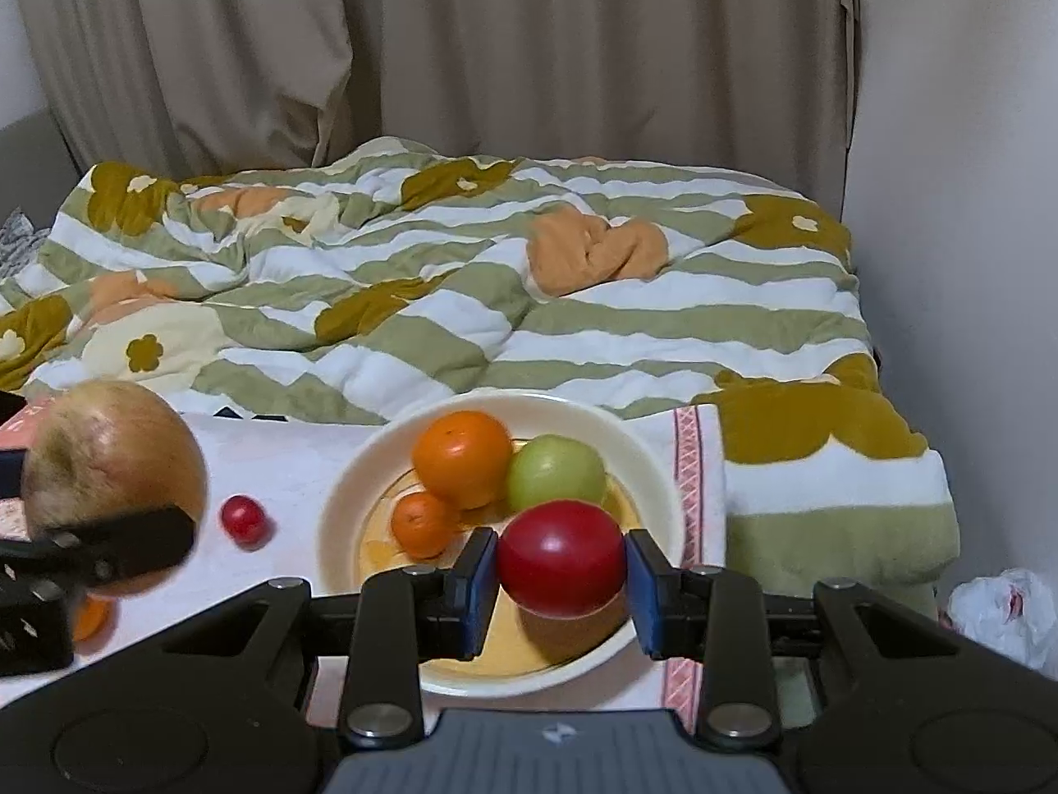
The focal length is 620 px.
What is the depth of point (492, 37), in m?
1.206
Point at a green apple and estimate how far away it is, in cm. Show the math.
Position in the image: (550, 468)
Edge pixels: (509, 475), (603, 466)
Apparent span = sqrt((603 - 509)**2 + (475 - 466)**2) = 94 px
Actual span ~ 5.1 cm
Depth = focal length * actual span / apparent span = 620 * 5.1 / 94 = 33.6 cm
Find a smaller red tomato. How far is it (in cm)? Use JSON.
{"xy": [245, 520], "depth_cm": 34.0}
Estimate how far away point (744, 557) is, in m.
0.483
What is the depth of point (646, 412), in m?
0.605
